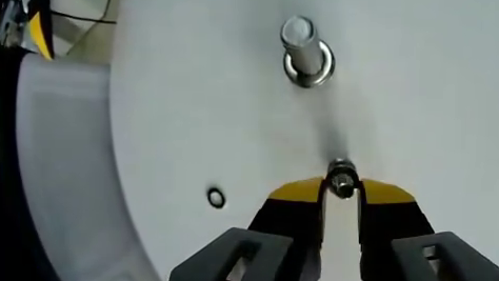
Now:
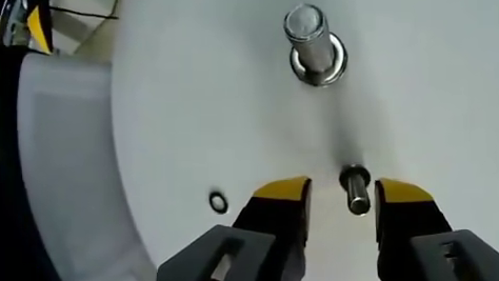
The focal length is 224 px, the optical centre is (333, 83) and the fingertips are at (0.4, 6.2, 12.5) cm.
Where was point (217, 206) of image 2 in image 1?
[215, 201]
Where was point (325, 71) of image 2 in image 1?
[316, 74]
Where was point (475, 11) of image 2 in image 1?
[459, 17]
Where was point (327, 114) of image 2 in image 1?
[317, 114]
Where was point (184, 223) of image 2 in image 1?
[184, 221]
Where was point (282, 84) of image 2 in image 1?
[275, 87]
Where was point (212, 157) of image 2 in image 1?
[209, 155]
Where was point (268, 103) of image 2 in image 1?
[262, 105]
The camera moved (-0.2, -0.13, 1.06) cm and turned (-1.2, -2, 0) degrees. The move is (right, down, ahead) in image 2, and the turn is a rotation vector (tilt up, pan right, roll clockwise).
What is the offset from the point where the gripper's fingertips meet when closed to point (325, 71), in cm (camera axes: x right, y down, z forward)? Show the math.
In image 1: (316, 74)
Lens distortion: small
Corrected for the turn = (316, 74) rotated by (1.2, 2, 0) degrees = (324, 69)
Disparity in y = 69 - 71 = -2 px, too small to triangulate
Depth by eye ~ 13.7 cm
Right of the camera = (x - centre x) * depth / focal length = (325 - 333) * 13.7 / 224 = -0.5 cm
Down from the camera = (y - centre y) * depth / focal length = (71 - 83) * 13.7 / 224 = -0.7 cm
From the fingertips = (right, down, depth) - fingertips = (-0.5, -0.7, 13.7) - (0.4, 6.2, 12.5) = (-0.9, -6.9, 1.2) cm
Between the fingers? no
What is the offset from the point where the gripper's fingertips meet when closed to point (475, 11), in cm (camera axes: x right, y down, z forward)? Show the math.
In image 1: (459, 17)
Lens distortion: too large to triangulate
Depth by eye ~ 16.0 cm
Right of the camera ~ 12.4 cm
Down from the camera ~ -6.4 cm
From the fingertips = (right, down, depth) - fingertips = (12.4, -6.4, 16.0) - (0.4, 6.2, 12.5) = (12.0, -12.6, 3.5) cm
Between the fingers? no
